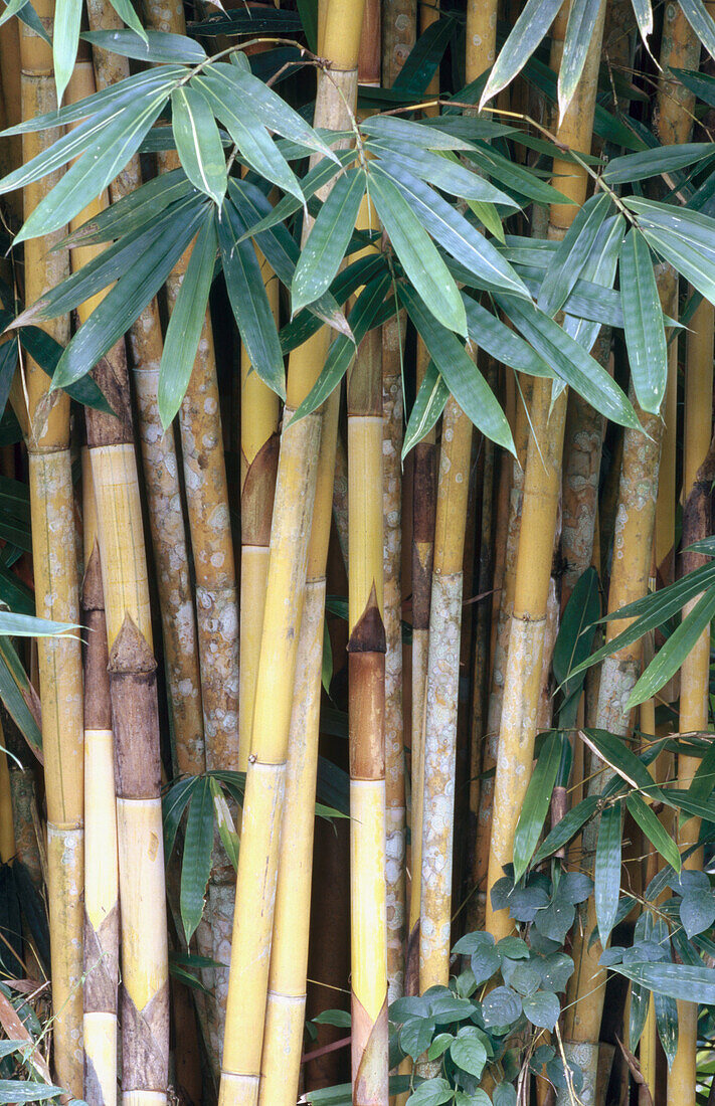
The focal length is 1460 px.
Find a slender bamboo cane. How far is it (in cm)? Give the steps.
Location: (282, 642)
Endpoints: (234, 1099), (343, 0)
Size in pixels = sqrt((343 - 234)**2 + (1099 - 0)**2) = 1104 px
True size ~ 132.8 cm
Depth = focal length * true size / size in pixels = 1460 * 132.8 / 1104 = 175.6 cm
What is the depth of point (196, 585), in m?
2.00
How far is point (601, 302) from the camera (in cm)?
161.5
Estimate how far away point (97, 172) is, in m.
1.45
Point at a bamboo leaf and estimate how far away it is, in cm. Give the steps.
Location: (186, 322)
Endpoints: (164, 426), (212, 213)
Size in pixels = sqrt((212 - 164)**2 + (426 - 213)**2) = 218 px
True size ~ 23.4 cm
Depth = focal length * true size / size in pixels = 1460 * 23.4 / 218 = 156.7 cm
